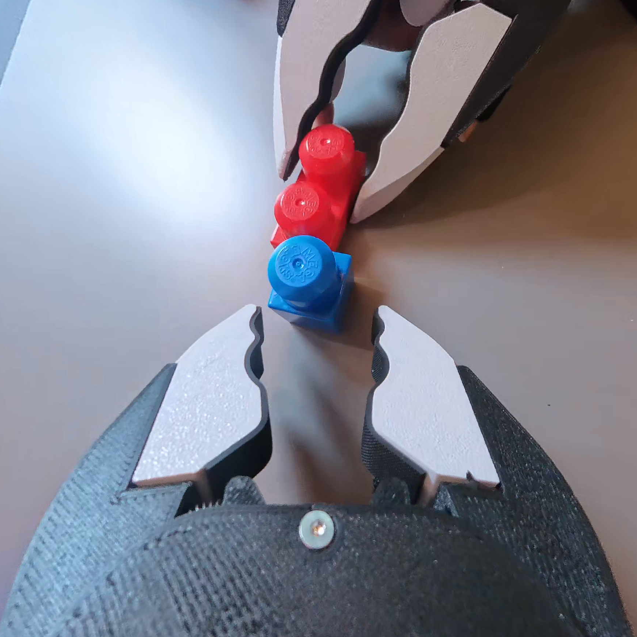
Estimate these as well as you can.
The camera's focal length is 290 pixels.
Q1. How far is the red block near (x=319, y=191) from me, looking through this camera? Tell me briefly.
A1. Around 13.7 cm.

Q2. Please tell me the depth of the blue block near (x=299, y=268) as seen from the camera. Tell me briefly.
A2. Roughly 11.0 cm.

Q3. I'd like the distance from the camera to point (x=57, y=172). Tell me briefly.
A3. 21.6 cm or so.

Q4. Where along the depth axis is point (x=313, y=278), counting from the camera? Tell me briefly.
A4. 10.8 cm, roughly.

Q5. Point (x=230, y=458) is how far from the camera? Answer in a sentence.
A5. I'd estimate 6.5 cm.

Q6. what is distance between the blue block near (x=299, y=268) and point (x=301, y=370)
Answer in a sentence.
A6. I'd say 6.9 cm.

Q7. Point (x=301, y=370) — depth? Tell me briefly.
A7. Somewhere near 16.0 cm.

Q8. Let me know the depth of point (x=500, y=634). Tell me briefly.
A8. Maybe 3.8 cm.

